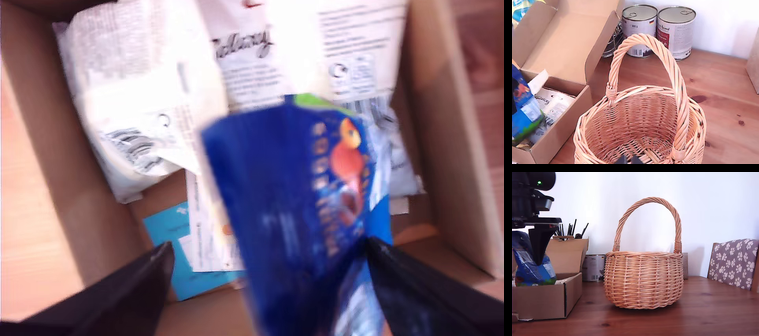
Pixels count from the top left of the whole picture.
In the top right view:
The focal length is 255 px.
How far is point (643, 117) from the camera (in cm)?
50.7
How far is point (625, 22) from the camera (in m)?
0.710
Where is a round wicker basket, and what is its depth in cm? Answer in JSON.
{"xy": [638, 136], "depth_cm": 52.3}
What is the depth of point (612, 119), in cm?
47.7
